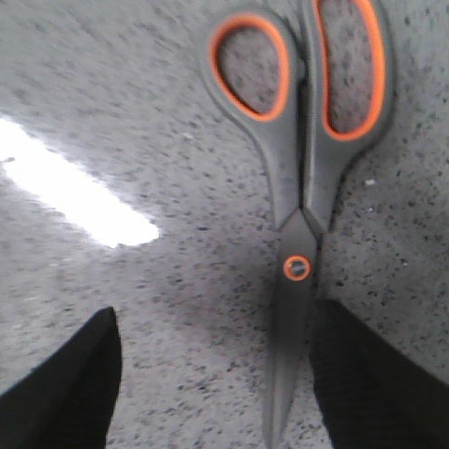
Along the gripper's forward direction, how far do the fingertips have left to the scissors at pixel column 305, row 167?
8.5 cm or so.
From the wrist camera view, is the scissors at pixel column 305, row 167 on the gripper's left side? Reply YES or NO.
NO
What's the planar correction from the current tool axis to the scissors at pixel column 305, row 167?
It's 3.6 cm right and 2.3 cm up.
